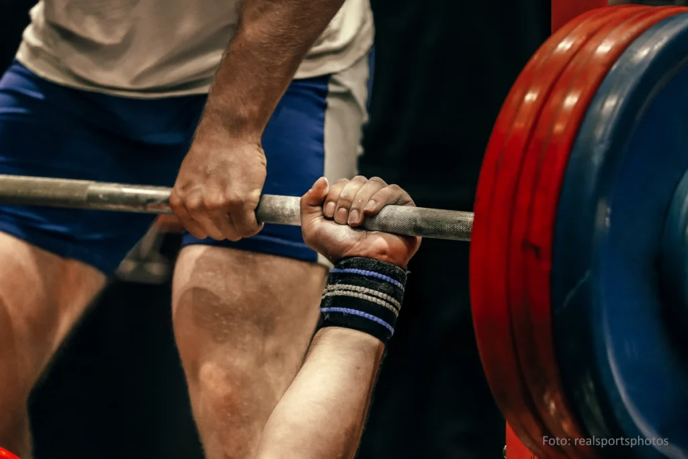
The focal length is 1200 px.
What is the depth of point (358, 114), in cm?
144.0
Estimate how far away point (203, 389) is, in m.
1.35
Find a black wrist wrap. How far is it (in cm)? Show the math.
Pixel: (364, 296)
Edges: (320, 304), (403, 289)
Apparent span = √((403 − 320)² + (304 − 289)²) = 84 px
True span ≈ 8.2 cm
Distance from the camera = focal length × true span ÷ apparent span = 1200 × 8.2 ÷ 84 = 117.1 cm
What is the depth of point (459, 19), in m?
1.70
